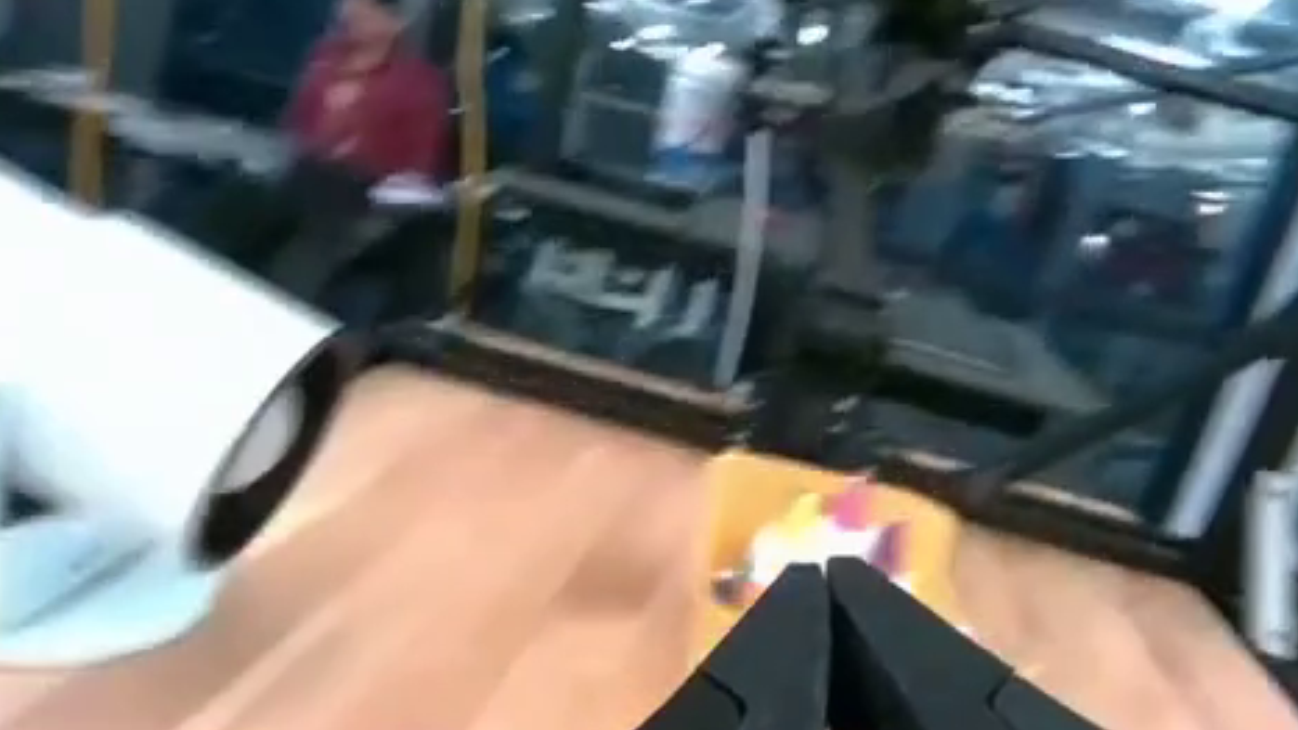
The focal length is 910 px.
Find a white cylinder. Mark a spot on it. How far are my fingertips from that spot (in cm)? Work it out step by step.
Where the fingertips would meet: at (824, 605), depth ~ 11.0 cm
White cylinder: at (23, 296), depth ~ 30.2 cm
Ahead = object depth - fingertip depth = 30.2 - 11.0 = 19.2 cm
Right of the fingertips ~ -25.3 cm
Down from the fingertips ~ -7.0 cm
Straight-line distance = sqrt(ahead**2 + right**2 + down**2) = sqrt(19.2**2 + (-25.3)**2 + (-7.0)**2) = 32.5 cm
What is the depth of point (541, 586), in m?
0.49
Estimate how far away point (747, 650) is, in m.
0.08
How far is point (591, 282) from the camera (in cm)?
133.0
